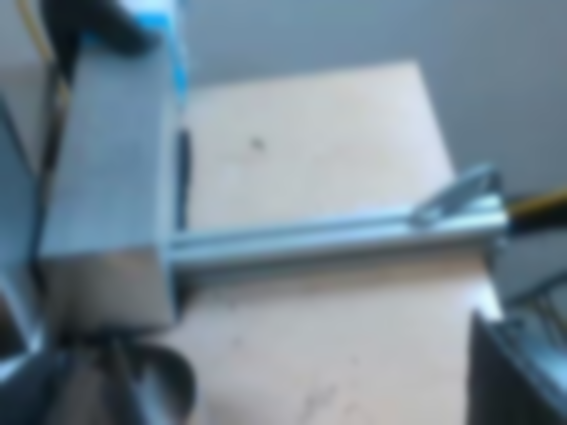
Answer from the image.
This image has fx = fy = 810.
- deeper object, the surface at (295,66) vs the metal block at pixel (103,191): surface at (295,66)
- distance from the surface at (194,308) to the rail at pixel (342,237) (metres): 0.12
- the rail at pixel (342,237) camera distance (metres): 0.59
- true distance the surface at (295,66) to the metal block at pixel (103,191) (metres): 0.90
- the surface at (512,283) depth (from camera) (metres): 1.70
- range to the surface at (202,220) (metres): 0.67
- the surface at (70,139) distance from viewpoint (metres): 0.63
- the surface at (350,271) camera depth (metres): 0.60
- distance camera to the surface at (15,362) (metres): 0.49
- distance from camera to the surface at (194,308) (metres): 0.59
